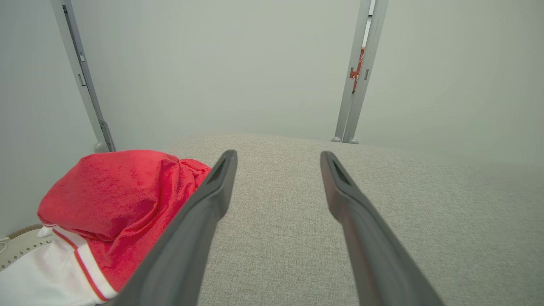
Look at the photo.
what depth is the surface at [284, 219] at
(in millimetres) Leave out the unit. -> 271
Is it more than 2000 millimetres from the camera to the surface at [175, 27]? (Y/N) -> N.
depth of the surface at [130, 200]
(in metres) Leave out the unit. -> 0.212
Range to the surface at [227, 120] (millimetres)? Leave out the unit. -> 841
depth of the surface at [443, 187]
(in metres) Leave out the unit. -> 0.339
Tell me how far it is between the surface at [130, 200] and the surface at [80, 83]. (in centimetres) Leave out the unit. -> 62.3
